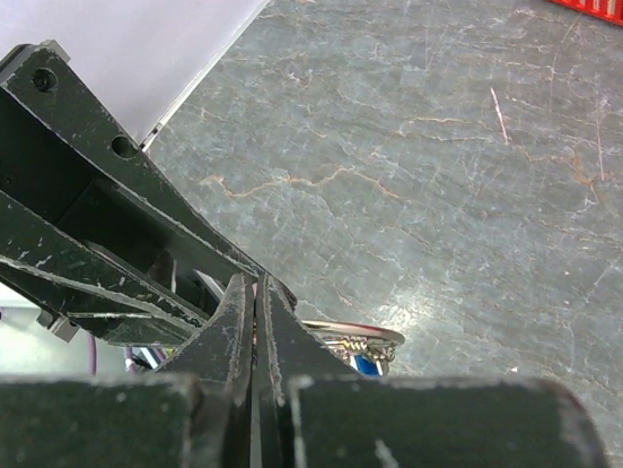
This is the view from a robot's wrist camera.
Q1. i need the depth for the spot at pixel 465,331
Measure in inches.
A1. 18.4 inches

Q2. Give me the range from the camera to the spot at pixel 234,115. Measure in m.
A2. 0.650 metres

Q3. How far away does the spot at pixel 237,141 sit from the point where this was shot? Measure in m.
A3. 0.634 metres

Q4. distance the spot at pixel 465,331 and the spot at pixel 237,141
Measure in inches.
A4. 14.2 inches

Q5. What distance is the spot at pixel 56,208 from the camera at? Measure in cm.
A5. 16.7 centimetres

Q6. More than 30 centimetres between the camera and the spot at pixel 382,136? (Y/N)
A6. Y

